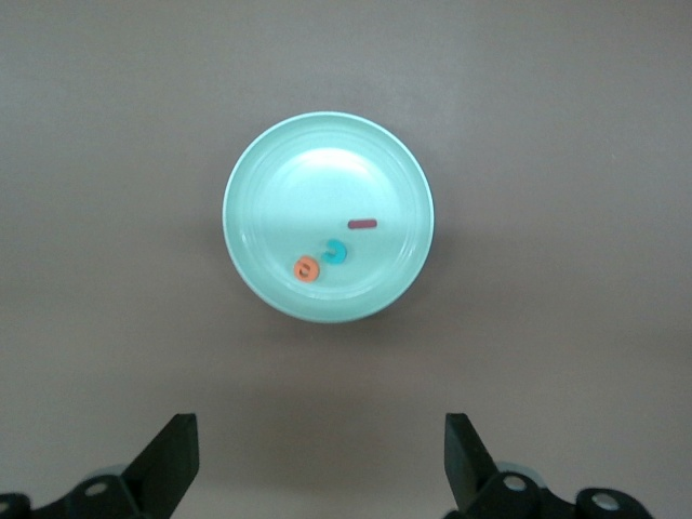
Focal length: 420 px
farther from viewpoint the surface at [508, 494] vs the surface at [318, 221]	The surface at [318, 221]
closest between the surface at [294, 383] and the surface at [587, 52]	The surface at [587, 52]
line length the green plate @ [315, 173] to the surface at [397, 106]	10 centimetres
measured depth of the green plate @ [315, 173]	40 centimetres
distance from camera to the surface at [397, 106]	39 centimetres
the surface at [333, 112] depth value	37 centimetres
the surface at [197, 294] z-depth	44 centimetres
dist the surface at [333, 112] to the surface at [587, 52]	24 centimetres
